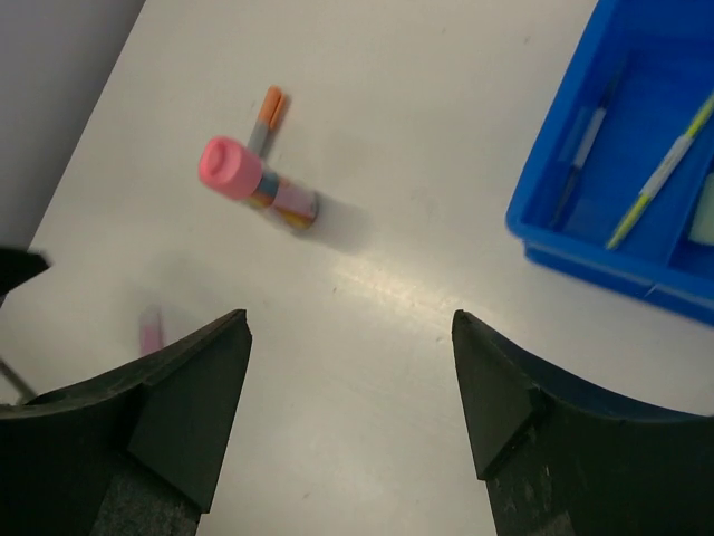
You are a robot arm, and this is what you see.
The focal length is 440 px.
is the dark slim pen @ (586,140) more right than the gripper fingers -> yes
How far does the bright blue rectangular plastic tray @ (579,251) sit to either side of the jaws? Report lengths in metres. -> 0.128 m right.
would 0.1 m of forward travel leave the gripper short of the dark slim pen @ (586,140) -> yes
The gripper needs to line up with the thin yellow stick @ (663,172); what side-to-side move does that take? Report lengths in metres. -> Maybe 0.215 m right.
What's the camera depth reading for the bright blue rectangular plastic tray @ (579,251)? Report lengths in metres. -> About 0.252 m from the camera.
